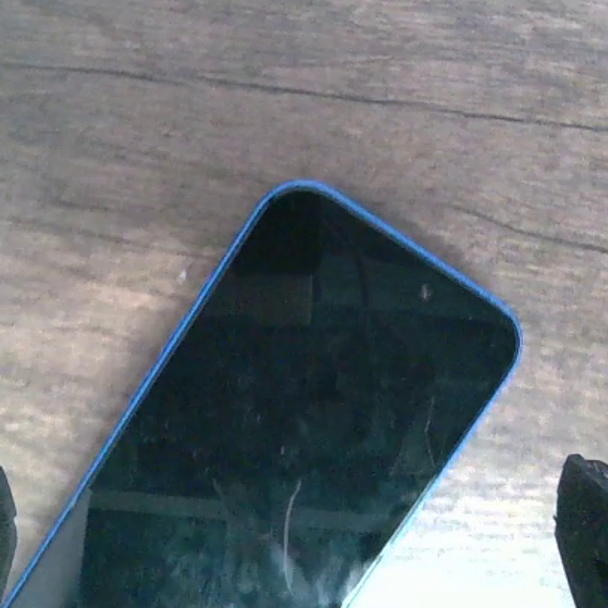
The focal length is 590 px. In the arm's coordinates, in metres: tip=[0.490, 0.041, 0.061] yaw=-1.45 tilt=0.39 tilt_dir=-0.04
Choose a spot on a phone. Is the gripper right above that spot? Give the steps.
Phone: pixel (332, 366)
Spot straight below the gripper: (272, 425)
Gap right in the image ≈ 0.015 m
Gap up in the image ≈ 0.013 m
Image right, in the arm's axes = (cos(yaw), sin(yaw)) = (cos(-1.45), sin(-1.45)) = (0.121, -0.993)
Image up, in the arm's axes = (-sin(yaw), cos(yaw)) = (0.993, 0.121)
Move = gap right × image right + gap up × image up = 0.015 × (0.121, -0.993) + 0.013 × (0.993, 0.121) = (0.015, -0.013) m
Target = tip + move = (0.490, 0.041) + (0.015, -0.013) = (0.505, 0.028) m
Distance to move = √(0.015² + (-0.013)²) = 0.01985 m
Lined up (within 0.02 m)? 0.01985 < 0.02, so yes
